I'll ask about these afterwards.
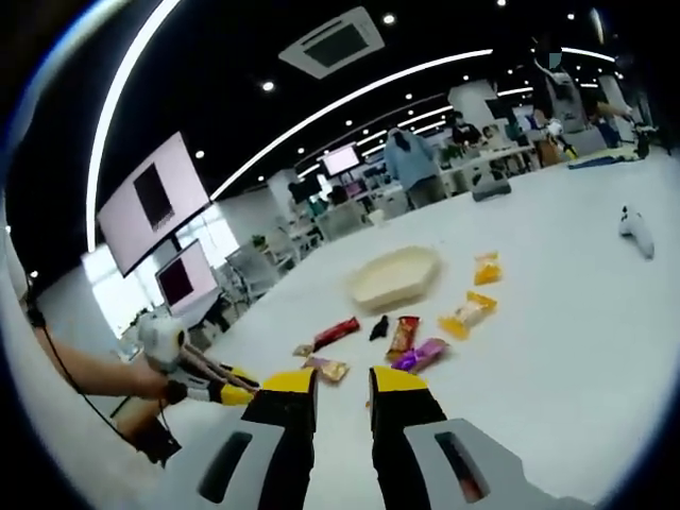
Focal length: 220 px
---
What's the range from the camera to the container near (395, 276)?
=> 49.2 cm
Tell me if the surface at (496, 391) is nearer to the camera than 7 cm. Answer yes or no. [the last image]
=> no
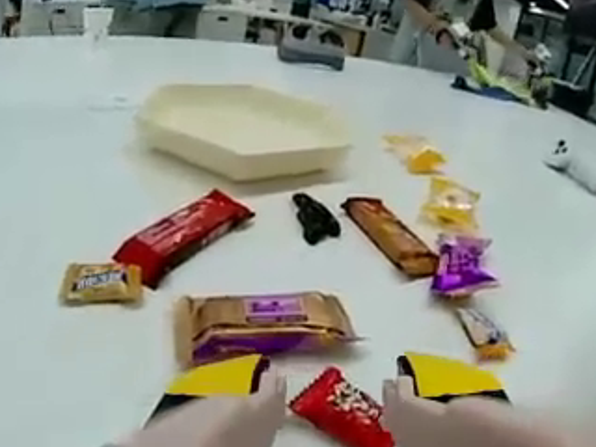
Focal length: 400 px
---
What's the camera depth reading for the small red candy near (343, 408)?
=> 14.3 cm
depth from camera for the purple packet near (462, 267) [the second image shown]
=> 23.1 cm
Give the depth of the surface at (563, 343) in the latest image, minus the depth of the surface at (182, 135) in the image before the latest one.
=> -37.8 cm
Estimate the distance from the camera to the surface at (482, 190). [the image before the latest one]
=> 70.5 cm
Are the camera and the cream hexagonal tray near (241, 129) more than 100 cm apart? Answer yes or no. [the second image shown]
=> no
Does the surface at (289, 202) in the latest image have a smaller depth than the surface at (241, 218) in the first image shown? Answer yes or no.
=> yes
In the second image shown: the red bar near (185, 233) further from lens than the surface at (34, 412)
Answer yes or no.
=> yes
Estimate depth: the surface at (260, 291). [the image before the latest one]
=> 209.6 cm
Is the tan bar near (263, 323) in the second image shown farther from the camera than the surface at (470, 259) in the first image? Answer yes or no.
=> no
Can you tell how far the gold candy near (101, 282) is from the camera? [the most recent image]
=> 18.0 cm
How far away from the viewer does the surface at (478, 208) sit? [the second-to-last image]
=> 66.1 cm
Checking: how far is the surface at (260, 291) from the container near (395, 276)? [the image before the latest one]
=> 187.4 cm
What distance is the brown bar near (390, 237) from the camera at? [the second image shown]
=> 26.3 cm
